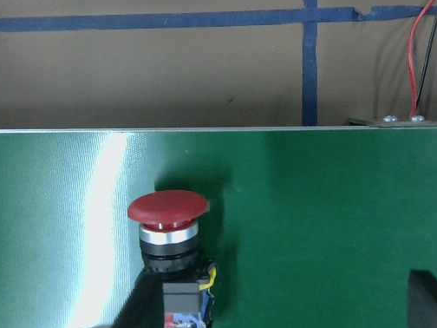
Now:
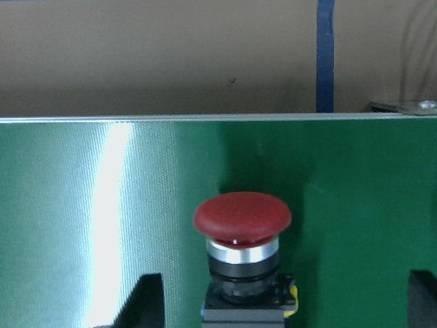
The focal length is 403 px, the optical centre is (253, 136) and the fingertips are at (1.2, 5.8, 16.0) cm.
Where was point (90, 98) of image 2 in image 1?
[106, 113]
